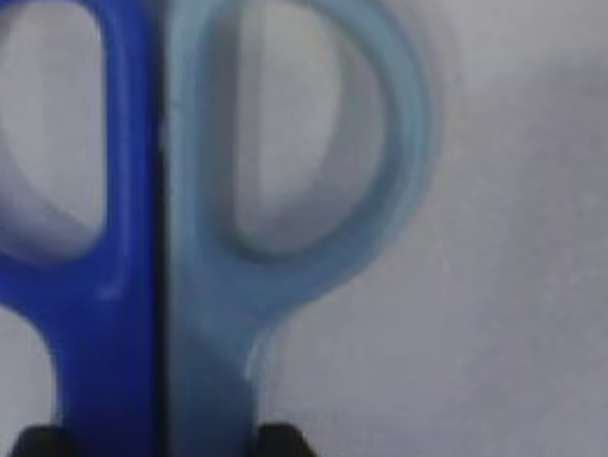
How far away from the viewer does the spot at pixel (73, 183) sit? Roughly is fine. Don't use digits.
one hundred thirteen millimetres
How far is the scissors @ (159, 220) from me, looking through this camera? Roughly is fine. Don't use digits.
one hundred twelve millimetres
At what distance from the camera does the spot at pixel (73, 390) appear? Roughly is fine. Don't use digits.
one hundred eleven millimetres
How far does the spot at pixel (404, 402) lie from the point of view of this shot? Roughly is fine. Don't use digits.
one hundred twenty-four millimetres
